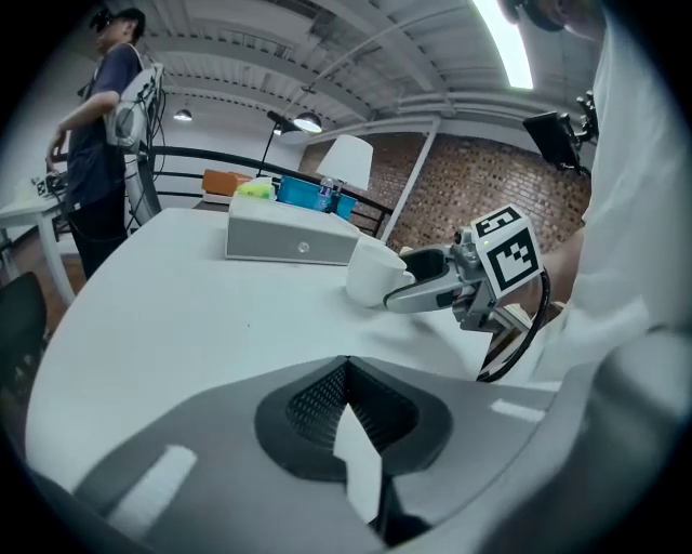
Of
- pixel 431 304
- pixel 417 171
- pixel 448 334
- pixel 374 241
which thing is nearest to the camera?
pixel 431 304

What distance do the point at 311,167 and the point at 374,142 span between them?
2.880 m

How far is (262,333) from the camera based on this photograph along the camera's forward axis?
143mm

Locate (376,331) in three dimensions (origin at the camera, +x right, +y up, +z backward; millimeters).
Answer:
(38, -75, -210)

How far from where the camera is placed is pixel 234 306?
0.155 m

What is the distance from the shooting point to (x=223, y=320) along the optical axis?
135mm

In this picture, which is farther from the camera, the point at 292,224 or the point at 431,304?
the point at 292,224

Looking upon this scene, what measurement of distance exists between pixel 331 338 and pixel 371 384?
9.6 centimetres

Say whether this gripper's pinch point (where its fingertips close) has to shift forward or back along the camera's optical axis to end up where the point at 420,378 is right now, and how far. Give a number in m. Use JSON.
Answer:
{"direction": "back", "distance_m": 0.031}

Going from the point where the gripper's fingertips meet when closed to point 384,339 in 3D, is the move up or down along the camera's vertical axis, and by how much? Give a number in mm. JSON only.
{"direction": "down", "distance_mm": 30}

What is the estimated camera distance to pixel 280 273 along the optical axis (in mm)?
243

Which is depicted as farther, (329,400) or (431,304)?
(431,304)

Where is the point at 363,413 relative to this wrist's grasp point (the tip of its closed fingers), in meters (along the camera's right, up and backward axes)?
(0.002, -0.037, 0.023)

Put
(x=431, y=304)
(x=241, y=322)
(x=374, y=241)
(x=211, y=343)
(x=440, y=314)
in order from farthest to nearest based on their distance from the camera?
(x=374, y=241), (x=440, y=314), (x=431, y=304), (x=241, y=322), (x=211, y=343)

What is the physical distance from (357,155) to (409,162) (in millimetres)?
2648

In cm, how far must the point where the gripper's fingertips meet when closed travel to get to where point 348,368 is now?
1.5

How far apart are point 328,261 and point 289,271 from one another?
90 mm

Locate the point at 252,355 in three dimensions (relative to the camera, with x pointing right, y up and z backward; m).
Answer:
(-0.083, -0.069, -0.121)

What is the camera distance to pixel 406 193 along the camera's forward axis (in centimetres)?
240.0

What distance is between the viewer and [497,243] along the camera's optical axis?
12.2cm

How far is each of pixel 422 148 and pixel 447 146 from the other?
45.9 cm

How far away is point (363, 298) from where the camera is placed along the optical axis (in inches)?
9.32

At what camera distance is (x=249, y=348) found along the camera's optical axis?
12.4 centimetres

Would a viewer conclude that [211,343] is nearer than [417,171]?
Yes

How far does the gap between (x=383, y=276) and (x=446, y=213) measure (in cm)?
241.9

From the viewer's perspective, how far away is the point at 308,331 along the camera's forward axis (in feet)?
0.556

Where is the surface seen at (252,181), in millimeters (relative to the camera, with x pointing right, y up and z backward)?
(-374, 368, -528)
